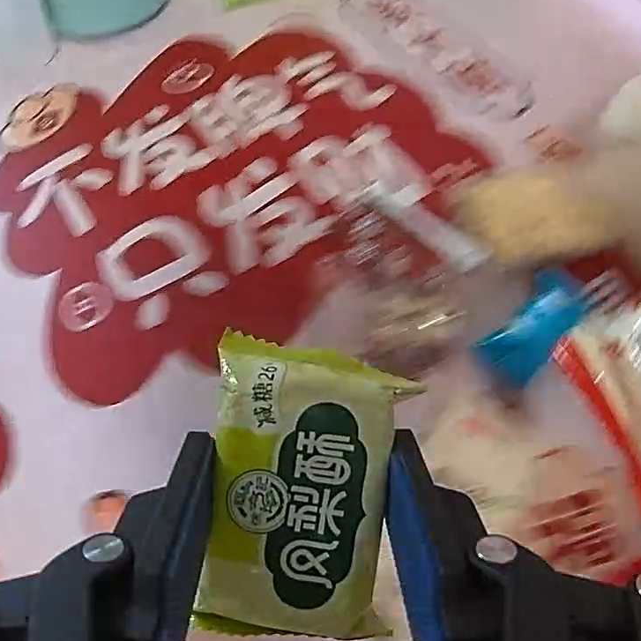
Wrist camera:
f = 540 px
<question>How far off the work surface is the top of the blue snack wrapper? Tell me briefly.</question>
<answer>The top of the blue snack wrapper is 0.021 m above the work surface.</answer>
